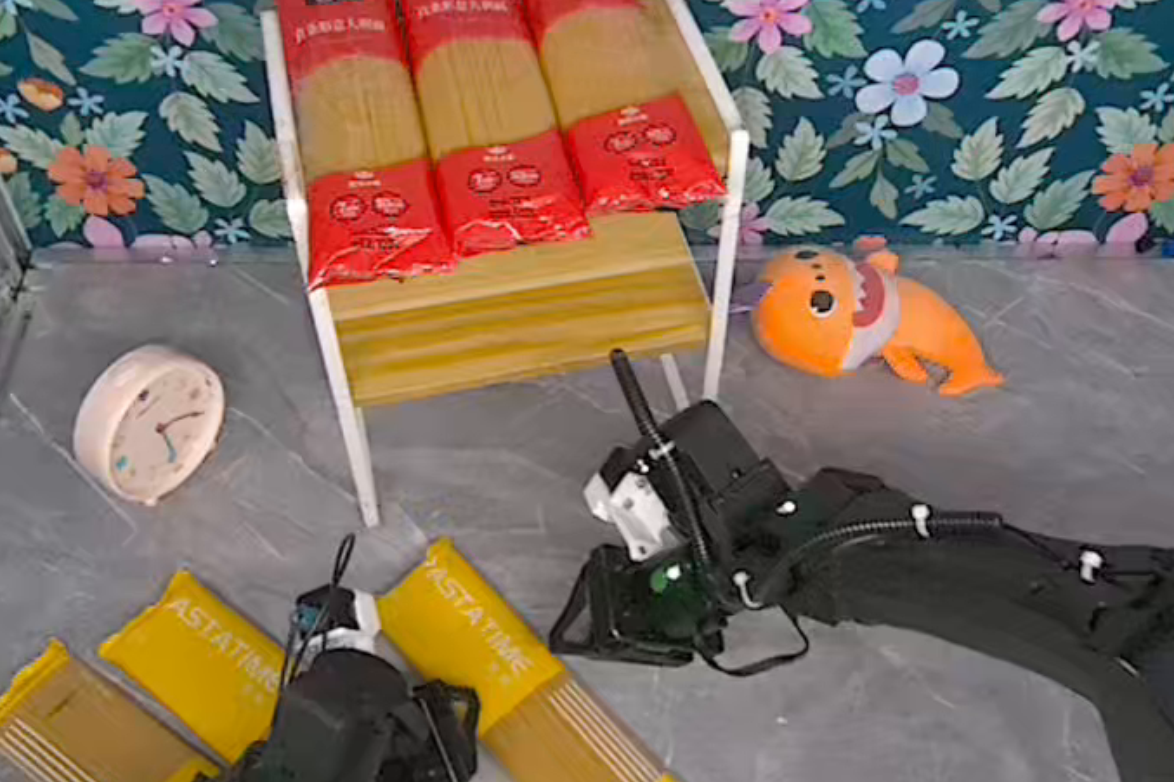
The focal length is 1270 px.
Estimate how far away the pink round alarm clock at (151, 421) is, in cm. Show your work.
Real size ≈ 12.7 cm
Opposite edges: (108, 489), (194, 353)
Apparent size = √((194 - 108)² + (489 - 353)²) = 161 px
Depth = focal length × real size / apparent size = 1270 × 12.7 / 161 = 100.2 cm
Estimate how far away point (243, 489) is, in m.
1.07
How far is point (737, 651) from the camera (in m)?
0.97
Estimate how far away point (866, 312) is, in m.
1.08
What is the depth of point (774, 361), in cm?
110.9
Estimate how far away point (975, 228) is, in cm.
125.2
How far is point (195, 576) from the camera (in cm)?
100.9
